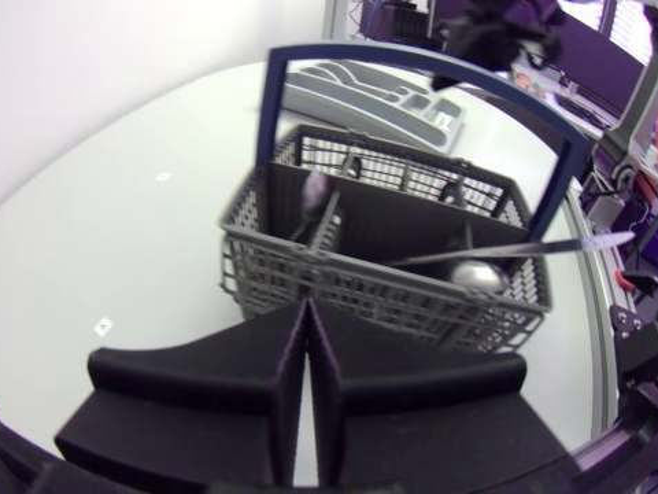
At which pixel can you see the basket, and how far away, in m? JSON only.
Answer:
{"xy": [347, 280], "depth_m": 0.175}

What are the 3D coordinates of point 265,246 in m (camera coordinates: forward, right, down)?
(0.182, -0.038, 0.000)

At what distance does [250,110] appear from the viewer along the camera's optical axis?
0.54 meters

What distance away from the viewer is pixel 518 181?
1.600 ft

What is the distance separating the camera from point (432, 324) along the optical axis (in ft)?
0.61

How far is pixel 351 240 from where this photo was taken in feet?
0.83

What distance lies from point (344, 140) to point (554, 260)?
0.34 metres

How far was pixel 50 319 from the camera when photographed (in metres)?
0.22

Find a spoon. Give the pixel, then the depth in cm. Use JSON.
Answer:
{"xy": [479, 275], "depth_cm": 18.5}

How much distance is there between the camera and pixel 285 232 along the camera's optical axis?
260mm

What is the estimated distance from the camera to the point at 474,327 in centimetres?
18.4

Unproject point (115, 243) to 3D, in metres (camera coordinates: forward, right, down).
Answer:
(0.294, -0.241, 0.000)

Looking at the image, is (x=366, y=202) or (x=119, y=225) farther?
(x=119, y=225)

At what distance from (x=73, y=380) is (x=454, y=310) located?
310 mm

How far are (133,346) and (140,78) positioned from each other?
596 millimetres

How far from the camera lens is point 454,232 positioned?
22.8 centimetres

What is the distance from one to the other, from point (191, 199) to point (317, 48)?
0.866 ft

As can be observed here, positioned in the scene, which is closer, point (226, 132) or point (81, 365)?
point (81, 365)

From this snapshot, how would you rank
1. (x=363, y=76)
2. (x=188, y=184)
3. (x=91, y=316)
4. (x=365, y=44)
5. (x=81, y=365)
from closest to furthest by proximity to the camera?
1. (x=365, y=44)
2. (x=81, y=365)
3. (x=91, y=316)
4. (x=188, y=184)
5. (x=363, y=76)
